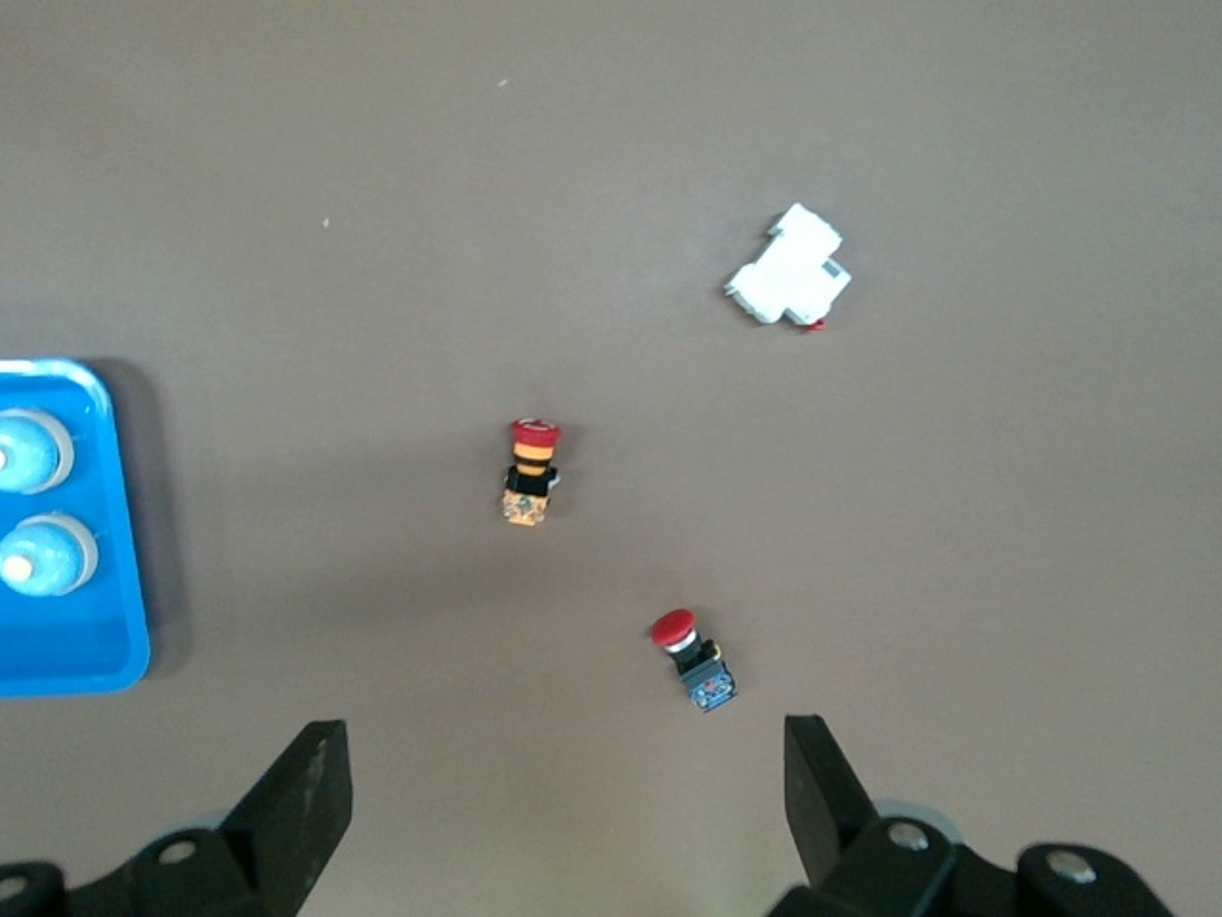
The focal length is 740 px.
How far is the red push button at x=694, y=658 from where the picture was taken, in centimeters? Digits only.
59.1
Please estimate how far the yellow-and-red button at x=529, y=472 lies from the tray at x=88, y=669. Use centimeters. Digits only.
39.6
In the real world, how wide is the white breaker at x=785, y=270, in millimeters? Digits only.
83
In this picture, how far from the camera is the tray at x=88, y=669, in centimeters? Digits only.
59.2
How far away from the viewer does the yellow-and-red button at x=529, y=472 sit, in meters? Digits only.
0.560
